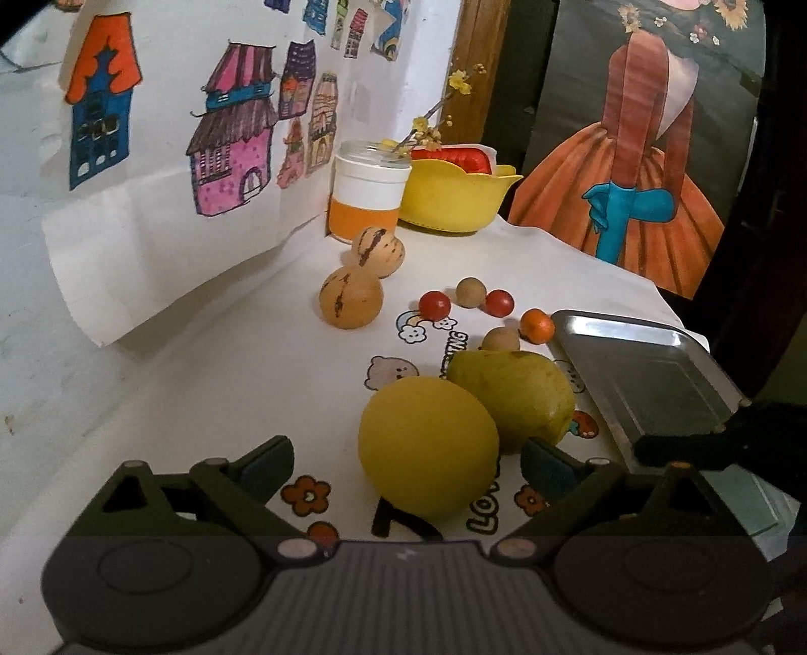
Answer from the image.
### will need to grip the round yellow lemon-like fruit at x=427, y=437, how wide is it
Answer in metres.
about 0.054 metres

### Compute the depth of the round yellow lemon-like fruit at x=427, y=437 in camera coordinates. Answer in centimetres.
about 13.4 centimetres

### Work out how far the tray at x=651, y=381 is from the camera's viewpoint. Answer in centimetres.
about 28.1 centimetres

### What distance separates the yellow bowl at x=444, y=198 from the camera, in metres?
about 0.425 metres

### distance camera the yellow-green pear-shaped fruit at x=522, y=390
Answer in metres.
about 0.170 metres

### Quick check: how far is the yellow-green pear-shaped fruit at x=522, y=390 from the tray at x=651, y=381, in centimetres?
about 19.8 centimetres

